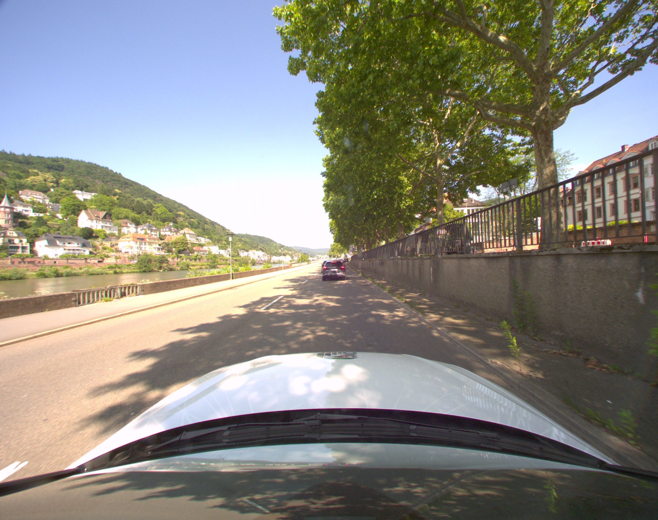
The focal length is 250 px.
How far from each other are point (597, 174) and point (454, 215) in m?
48.1

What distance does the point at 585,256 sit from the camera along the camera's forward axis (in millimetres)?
3253

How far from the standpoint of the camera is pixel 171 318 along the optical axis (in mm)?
7142

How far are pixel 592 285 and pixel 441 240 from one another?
5.09 meters

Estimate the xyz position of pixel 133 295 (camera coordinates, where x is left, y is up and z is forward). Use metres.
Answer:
(9.69, -1.79, 11.95)

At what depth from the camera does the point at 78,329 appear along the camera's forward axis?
635 centimetres

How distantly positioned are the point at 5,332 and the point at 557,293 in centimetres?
1138

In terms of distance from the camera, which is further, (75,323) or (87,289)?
(87,289)

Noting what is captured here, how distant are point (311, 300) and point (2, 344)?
7.49m

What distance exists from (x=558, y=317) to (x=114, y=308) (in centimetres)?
1255

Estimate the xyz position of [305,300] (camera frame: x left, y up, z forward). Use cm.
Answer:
(110, -161, 948)

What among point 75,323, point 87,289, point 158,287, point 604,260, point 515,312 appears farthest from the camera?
point 158,287

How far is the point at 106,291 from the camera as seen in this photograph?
10.7 m

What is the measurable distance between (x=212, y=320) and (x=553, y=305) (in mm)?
7273

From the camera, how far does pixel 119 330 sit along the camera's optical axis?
6.15m

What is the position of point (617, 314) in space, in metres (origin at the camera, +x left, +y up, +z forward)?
(-3.22, -0.63, 2.79)

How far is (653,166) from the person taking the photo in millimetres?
2657

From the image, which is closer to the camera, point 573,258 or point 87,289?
point 573,258

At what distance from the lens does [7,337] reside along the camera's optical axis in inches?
215

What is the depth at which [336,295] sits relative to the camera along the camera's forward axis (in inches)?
424

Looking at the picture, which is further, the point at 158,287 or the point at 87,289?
the point at 158,287

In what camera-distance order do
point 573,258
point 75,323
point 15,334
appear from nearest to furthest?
1. point 573,258
2. point 15,334
3. point 75,323

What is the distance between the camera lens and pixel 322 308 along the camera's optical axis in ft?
25.6
